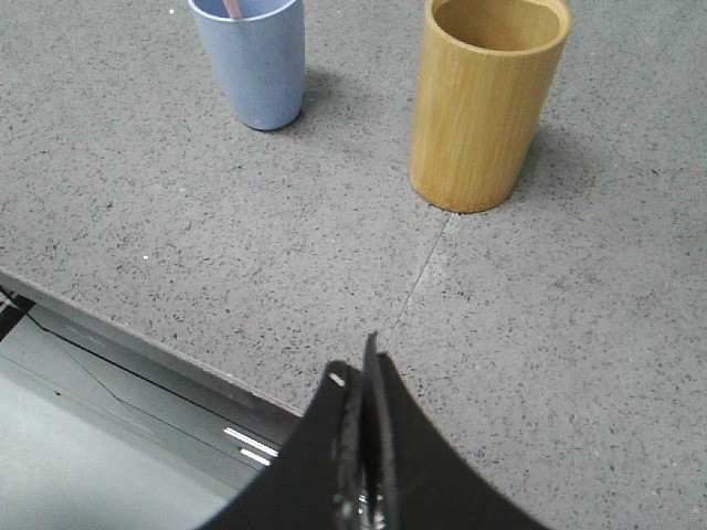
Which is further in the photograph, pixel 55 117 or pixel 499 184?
pixel 55 117

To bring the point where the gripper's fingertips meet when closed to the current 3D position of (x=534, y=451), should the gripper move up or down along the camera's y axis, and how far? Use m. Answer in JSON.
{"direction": "down", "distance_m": 0.075}

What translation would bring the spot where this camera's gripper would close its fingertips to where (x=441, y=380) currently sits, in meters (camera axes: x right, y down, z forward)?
(0.051, 0.043, 0.204)

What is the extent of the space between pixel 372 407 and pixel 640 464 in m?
0.263

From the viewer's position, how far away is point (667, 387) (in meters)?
0.315

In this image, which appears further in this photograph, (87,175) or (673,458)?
(87,175)

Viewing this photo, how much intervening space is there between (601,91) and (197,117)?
1.131 feet

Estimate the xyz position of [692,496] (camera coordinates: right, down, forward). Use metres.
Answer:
(0.176, 0.125, 0.281)

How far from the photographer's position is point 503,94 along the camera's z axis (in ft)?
1.009

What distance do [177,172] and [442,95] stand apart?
8.51 inches

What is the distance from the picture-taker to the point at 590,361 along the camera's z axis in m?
0.325

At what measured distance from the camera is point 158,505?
1.046 meters

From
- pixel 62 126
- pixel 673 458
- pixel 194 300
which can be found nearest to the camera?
pixel 673 458

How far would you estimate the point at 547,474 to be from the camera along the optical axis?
0.289 meters

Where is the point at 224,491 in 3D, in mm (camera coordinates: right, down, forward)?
(-242, 463, 1058)

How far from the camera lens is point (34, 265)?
0.375 metres

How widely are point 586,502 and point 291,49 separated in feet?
1.101

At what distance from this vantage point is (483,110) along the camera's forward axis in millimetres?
317

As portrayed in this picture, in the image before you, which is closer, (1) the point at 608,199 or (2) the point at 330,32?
(1) the point at 608,199

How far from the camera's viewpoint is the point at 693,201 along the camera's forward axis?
1.295 ft

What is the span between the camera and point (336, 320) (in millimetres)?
345

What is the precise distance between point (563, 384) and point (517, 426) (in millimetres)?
39

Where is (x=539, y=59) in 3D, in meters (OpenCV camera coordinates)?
(0.102, -0.104, 0.294)

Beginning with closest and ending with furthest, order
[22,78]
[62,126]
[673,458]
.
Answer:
[673,458]
[62,126]
[22,78]

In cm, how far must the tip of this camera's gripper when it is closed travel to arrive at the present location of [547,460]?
21.9

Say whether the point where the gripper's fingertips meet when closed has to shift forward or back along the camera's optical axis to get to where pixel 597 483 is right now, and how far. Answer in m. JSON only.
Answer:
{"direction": "forward", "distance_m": 0.169}

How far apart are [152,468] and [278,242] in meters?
0.892
